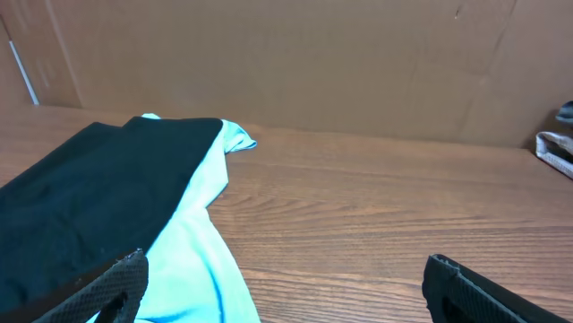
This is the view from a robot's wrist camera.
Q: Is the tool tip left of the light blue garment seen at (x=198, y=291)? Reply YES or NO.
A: NO
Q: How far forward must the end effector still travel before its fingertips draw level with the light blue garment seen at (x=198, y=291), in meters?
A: 0.114
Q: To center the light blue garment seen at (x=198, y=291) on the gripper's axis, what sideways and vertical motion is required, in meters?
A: left 0.081, then down 0.149
